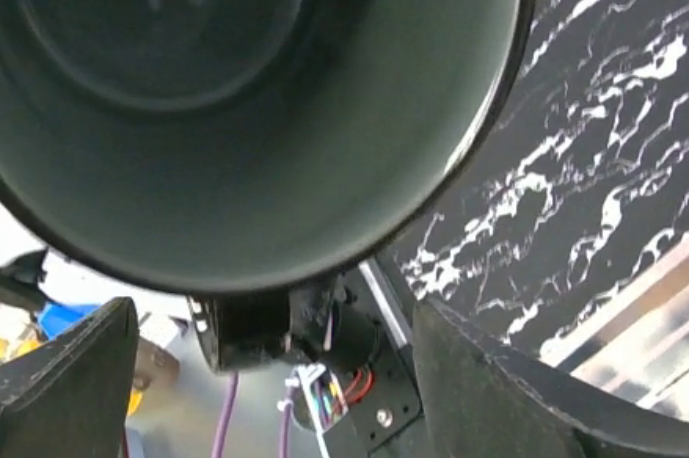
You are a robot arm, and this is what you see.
What's the lateral misalignment of the tray at (685, 342) relative to the jaws?
right: 26.4 centimeters
Please estimate how far the tray at (685, 342) lies ahead of the gripper tips along its pointing axis.
11.5 centimeters
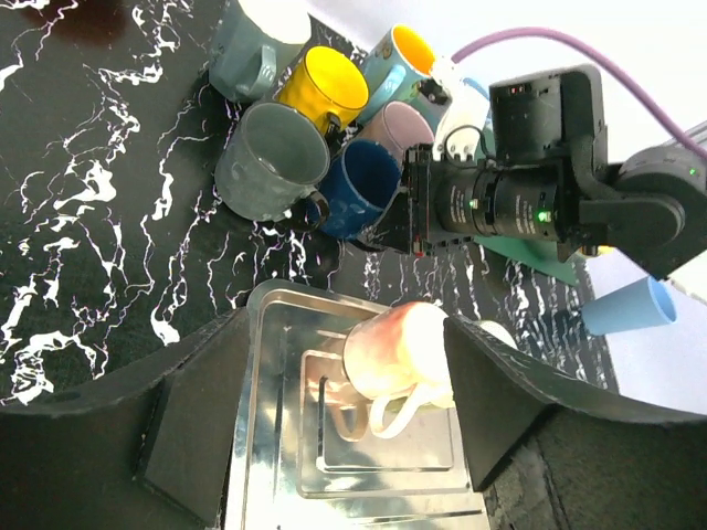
What's the lateral misalignment of the dark blue mug at (367, 162) relative to the jaws?
right: 1.4 centimeters
Please estimate how far the tray at (298, 475) lies ahead of the gripper tips along its pointing axis.
2.2 centimeters
